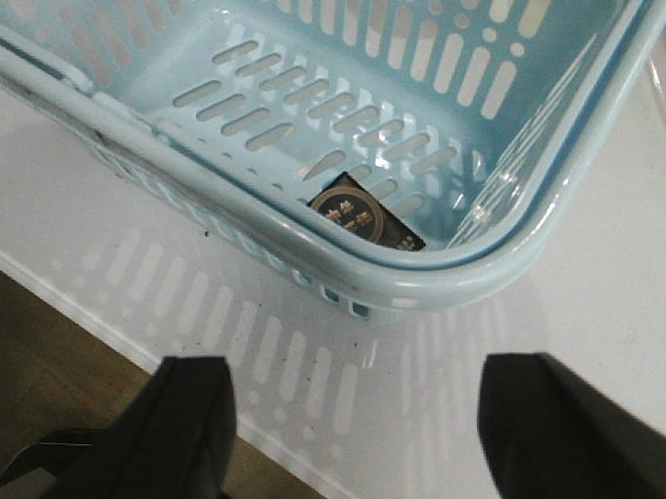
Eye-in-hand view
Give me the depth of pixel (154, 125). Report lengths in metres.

0.209 metres

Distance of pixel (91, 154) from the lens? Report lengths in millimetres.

414 millimetres

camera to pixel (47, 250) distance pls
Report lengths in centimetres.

38.7 centimetres

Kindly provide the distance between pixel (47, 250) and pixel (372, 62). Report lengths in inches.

10.2 inches

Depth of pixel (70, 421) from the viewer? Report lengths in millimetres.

1041 millimetres

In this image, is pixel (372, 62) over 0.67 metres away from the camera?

No

